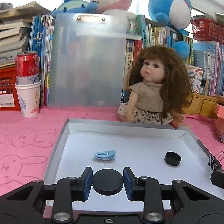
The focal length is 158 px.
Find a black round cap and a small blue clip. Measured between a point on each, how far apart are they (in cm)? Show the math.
Black round cap: at (172, 158), depth ~ 28.9 cm
Small blue clip: at (105, 155), depth ~ 27.9 cm
Difference in the image plane ~ 13.2 cm
Depth difference = 28.9 - 27.9 = 1.0 cm
Total distance = sqrt(difference in the image plane**2 + depth difference**2) = sqrt(13.2**2 + 1.0**2) = 13.2 cm
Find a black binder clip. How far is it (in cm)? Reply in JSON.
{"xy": [215, 163], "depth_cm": 25.3}
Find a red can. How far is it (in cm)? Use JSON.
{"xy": [27, 65], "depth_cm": 33.1}
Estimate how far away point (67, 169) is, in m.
0.251
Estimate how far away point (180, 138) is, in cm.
37.7
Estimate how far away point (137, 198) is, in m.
0.101
